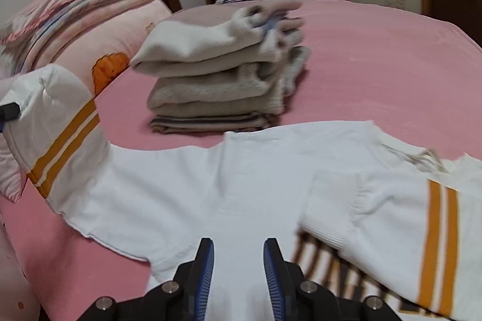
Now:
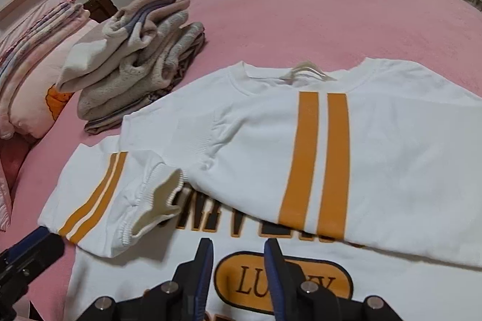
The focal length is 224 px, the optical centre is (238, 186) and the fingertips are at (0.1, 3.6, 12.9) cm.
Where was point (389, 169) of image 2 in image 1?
[477, 266]
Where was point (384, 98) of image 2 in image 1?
[478, 201]
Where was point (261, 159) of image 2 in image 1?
[403, 242]
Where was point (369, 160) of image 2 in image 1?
[468, 257]
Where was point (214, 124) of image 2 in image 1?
[359, 190]
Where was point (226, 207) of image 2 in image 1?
[372, 282]
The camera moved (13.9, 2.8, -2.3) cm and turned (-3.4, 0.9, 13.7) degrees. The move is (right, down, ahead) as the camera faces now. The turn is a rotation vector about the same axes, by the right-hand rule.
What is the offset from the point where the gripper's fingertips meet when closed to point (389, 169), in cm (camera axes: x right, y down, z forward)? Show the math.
Match in image 1: (477, 266)
Lens distortion: too large to triangulate
Depth: about 14.2 cm
Right of the camera: about 11.6 cm
Down from the camera: about -1.2 cm
From the fingertips = (right, down, depth) - fingertips = (11.6, -1.2, 14.2) - (0.1, 3.6, 12.9) = (11.5, -4.8, 1.3) cm
Between the fingers? no
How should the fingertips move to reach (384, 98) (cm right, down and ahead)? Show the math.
Match in image 1: (478, 201)
Lens distortion: too large to triangulate
Depth: about 17.5 cm
Right of the camera: about 14.6 cm
Down from the camera: about -8.8 cm
From the fingertips = (right, down, depth) - fingertips = (14.6, -8.8, 17.5) - (0.1, 3.6, 12.9) = (14.5, -12.4, 4.6) cm
Between the fingers? no
